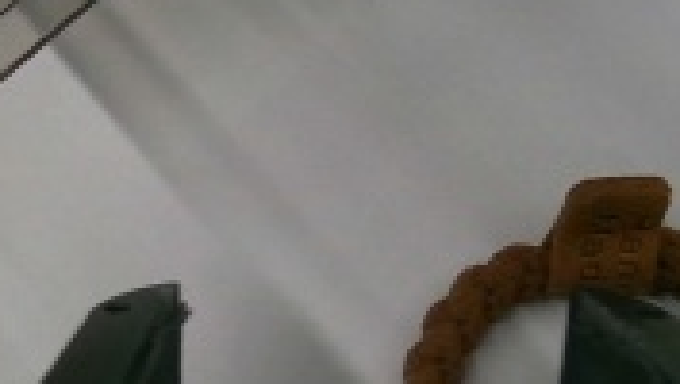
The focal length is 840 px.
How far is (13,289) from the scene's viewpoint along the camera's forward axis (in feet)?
0.410

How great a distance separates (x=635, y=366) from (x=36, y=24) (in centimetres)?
7.6

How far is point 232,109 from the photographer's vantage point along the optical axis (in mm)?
134

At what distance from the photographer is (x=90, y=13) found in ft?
0.472

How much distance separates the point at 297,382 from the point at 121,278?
1.25 inches

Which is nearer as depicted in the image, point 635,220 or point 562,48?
point 635,220

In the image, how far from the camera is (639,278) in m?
0.114

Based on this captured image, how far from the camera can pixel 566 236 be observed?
0.371ft

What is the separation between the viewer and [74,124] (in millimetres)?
135

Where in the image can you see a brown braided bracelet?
(447, 359)

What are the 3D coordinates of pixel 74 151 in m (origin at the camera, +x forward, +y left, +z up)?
(0.133, 0.043, 0.006)

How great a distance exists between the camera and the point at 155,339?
0.083 meters

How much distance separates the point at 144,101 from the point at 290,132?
25 mm

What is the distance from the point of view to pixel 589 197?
110 millimetres

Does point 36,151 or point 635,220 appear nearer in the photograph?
point 635,220

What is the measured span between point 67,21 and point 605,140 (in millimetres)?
77

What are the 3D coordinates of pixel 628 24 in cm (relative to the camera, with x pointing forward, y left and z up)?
(13.4, -4.4, 2.5)
